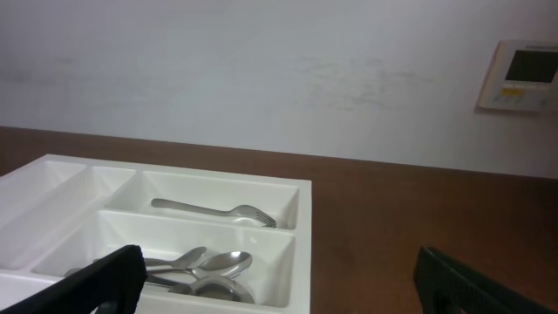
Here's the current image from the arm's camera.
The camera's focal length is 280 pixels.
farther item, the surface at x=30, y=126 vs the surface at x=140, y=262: The surface at x=30, y=126.
